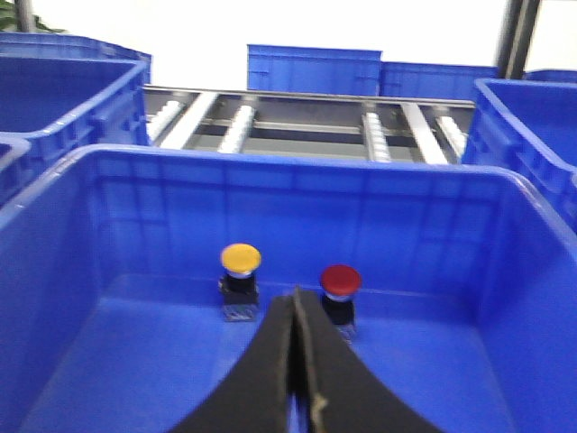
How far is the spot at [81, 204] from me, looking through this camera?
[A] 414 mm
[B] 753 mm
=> [A]
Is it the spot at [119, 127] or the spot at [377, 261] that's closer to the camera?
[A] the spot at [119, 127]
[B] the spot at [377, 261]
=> [B]
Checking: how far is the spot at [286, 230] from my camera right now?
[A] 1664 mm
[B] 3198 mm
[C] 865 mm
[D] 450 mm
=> [D]
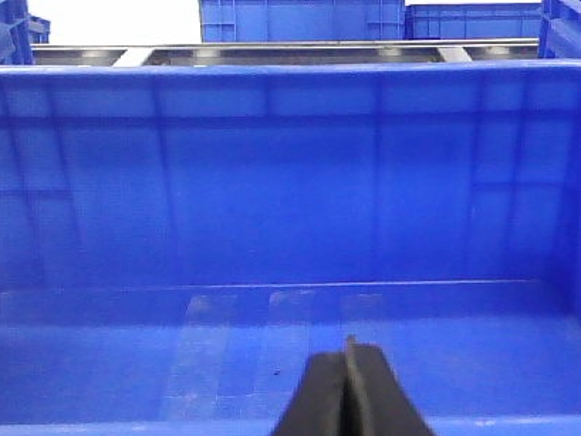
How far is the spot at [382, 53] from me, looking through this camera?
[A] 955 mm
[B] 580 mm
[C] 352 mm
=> [A]
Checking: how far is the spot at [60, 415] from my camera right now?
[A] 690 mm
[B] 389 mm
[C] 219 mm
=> [B]
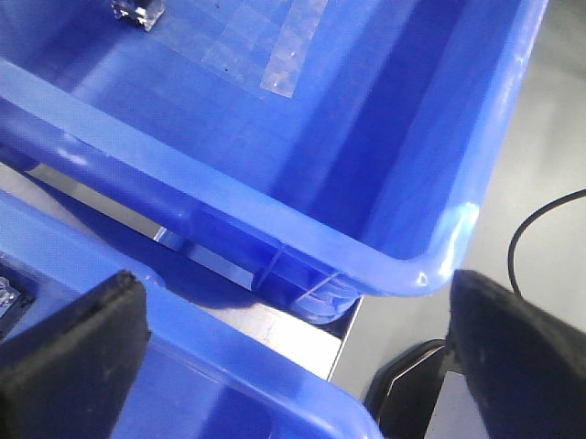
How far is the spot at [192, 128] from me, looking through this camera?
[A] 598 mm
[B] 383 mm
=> [B]
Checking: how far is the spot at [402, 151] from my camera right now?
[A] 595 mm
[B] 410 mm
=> [B]
